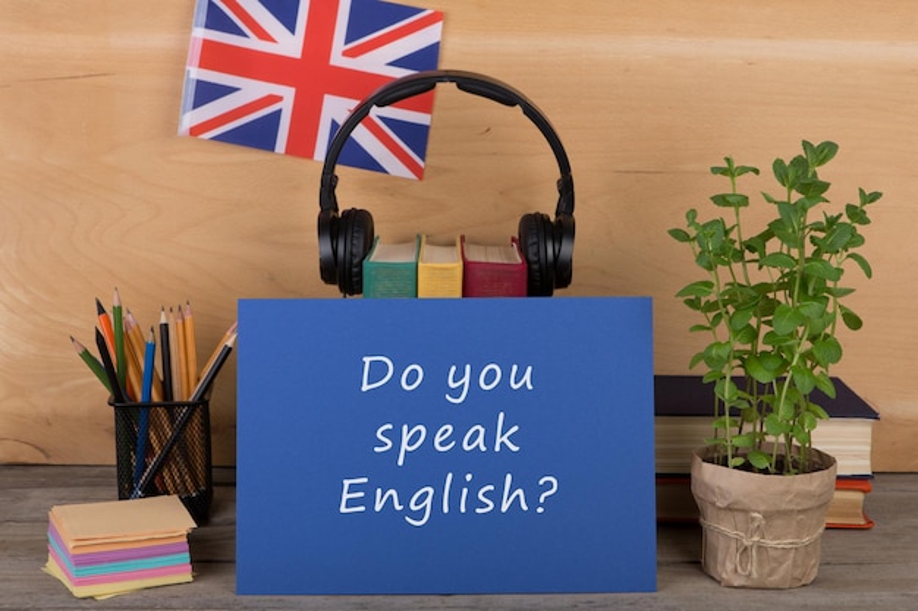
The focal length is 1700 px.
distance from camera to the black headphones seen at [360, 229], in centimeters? About 128 centimeters from the camera.
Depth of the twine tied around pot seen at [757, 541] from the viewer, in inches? 47 inches or so.
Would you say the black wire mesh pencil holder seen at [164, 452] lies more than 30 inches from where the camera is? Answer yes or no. Yes.
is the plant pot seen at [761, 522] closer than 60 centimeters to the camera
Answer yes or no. No.
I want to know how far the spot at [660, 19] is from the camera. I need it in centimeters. About 144 centimeters from the camera.
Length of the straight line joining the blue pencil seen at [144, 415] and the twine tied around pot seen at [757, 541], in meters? Looks like 0.48 meters.
